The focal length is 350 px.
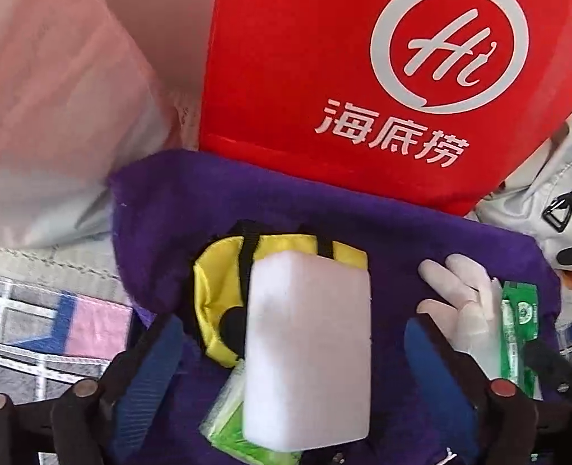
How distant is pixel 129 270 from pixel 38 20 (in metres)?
0.12

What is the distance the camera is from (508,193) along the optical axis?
0.891 feet

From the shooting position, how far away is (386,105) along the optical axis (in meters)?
0.17

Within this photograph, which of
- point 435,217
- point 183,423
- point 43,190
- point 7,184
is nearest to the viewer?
point 7,184

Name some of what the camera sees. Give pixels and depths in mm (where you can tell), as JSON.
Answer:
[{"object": "white sponge block", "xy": [308, 352], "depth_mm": 128}, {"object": "purple towel", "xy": [356, 229], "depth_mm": 235}, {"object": "green tissue pack", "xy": [238, 425]}, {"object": "yellow pouch", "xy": [216, 286], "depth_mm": 176}]

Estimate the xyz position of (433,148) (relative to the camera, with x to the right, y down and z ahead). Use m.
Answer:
(0.092, -0.052, 0.196)

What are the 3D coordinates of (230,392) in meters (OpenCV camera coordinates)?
(-0.026, 0.076, 0.149)

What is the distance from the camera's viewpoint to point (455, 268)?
0.797 feet

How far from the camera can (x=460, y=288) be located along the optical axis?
0.22 meters

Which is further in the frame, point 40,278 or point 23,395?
point 40,278

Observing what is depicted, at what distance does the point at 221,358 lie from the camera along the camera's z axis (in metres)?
0.17

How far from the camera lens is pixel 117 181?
0.16 meters

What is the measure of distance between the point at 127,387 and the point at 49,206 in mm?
126

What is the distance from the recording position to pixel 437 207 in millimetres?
250

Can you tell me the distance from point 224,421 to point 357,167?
0.549ft

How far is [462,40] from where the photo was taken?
0.421 feet

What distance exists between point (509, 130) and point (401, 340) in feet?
0.52

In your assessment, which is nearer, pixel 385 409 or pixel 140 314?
pixel 140 314
